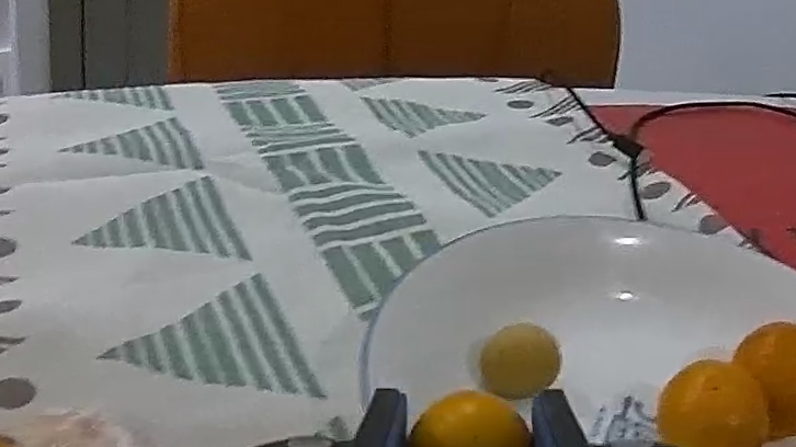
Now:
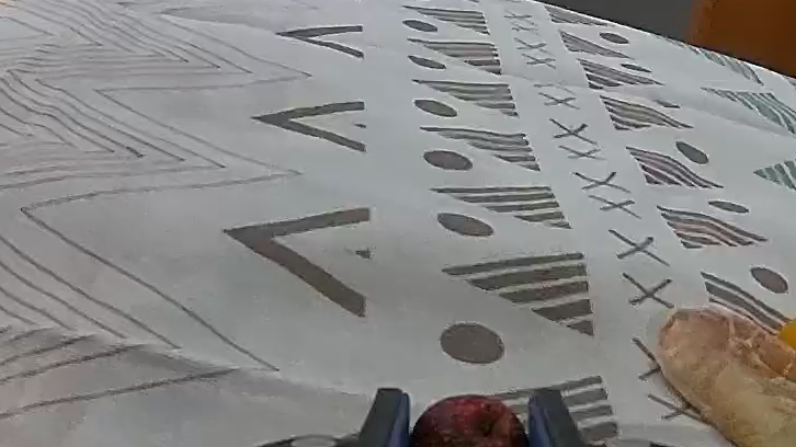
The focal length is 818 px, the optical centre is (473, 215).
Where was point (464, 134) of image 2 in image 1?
out of view
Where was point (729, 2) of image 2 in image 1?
[200, 8]
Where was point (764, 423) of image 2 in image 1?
out of view
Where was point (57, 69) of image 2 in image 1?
out of view
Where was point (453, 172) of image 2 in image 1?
out of view
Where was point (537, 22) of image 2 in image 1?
out of view
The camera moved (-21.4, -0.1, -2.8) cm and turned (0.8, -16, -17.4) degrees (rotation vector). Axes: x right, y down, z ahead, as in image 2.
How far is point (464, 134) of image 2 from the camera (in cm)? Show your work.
Match in image 1: out of view, so can't triangulate
Depth by eye ≈ 33.2 cm
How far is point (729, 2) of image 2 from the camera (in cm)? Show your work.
Match in image 1: (200, 8)
Lens distortion: too large to triangulate
Depth by eye ≈ 68.6 cm
